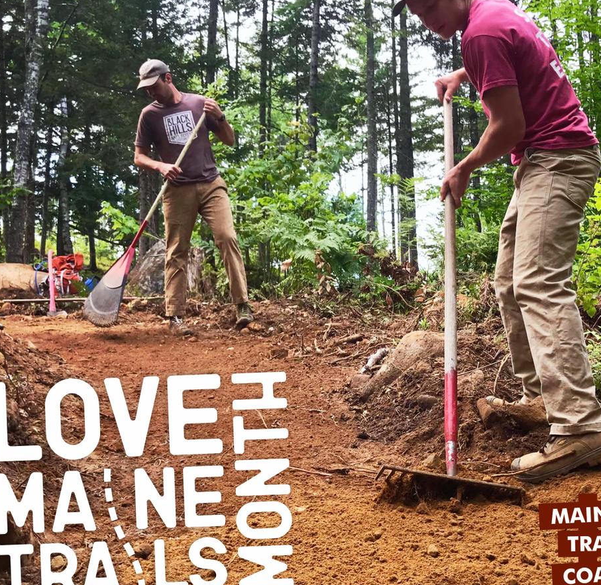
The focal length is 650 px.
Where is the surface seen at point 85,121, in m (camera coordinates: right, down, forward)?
(-5.84, -4.67, 17.96)

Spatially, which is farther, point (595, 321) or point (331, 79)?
point (331, 79)

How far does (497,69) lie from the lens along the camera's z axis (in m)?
2.73

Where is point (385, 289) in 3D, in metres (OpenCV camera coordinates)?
(0.96, -0.03, 7.25)

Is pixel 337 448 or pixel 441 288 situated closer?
pixel 337 448

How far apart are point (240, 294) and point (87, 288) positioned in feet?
24.5

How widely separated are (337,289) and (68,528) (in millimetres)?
5334

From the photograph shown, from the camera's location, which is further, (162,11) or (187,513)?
(162,11)

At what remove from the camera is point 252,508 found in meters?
2.89

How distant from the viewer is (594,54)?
787 cm

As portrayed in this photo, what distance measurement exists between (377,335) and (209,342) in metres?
1.70

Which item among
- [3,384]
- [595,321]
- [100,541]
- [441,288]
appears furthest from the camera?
[441,288]

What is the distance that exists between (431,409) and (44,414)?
2.28 meters

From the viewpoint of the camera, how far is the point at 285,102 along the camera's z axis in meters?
14.7

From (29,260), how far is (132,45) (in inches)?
228

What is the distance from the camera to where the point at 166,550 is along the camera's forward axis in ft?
8.39

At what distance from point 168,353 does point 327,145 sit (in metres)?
5.20

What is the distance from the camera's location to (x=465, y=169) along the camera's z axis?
10.2 ft

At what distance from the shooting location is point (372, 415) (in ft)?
13.7

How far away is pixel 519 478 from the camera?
9.34ft

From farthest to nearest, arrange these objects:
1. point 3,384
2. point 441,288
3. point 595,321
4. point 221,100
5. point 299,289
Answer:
point 221,100, point 299,289, point 441,288, point 595,321, point 3,384

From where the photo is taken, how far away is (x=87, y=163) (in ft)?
66.4

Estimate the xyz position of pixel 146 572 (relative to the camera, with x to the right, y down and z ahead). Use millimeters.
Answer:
(-562, 1029, 2386)
